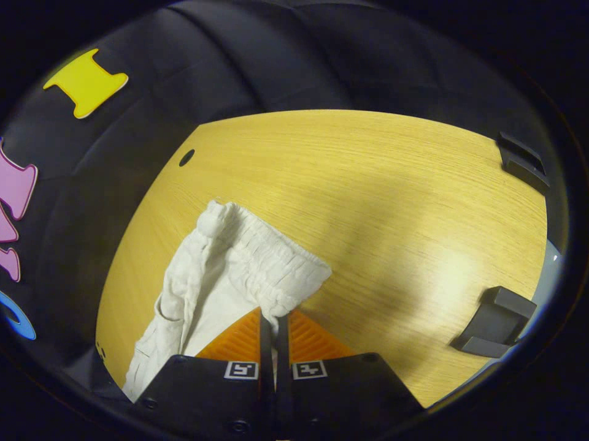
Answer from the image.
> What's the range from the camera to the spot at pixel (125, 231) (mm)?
422mm
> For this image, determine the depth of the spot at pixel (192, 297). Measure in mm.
141mm
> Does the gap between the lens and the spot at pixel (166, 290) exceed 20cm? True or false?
False
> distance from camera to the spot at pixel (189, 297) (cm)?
14.0cm
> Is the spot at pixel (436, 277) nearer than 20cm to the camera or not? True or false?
True
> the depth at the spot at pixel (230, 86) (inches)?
18.8in
